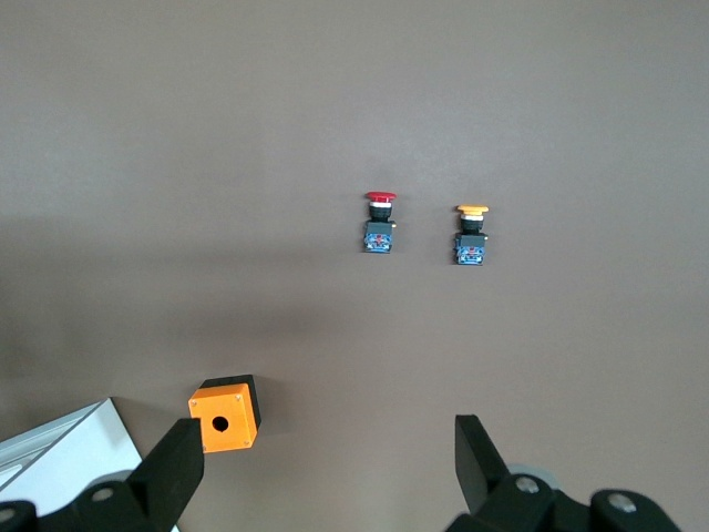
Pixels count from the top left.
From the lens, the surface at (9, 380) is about 0.608 m away.
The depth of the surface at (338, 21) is 0.534 m.
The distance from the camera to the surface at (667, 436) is 0.625 m.
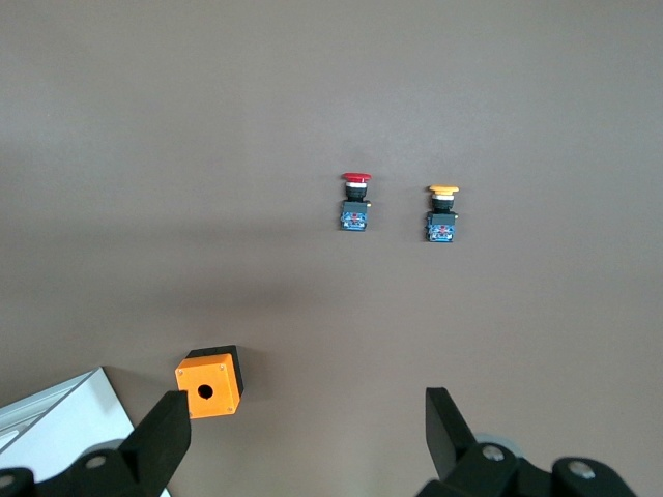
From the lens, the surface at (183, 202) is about 0.567 m away.
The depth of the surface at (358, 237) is 0.577 m.
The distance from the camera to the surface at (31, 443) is 0.442 m.
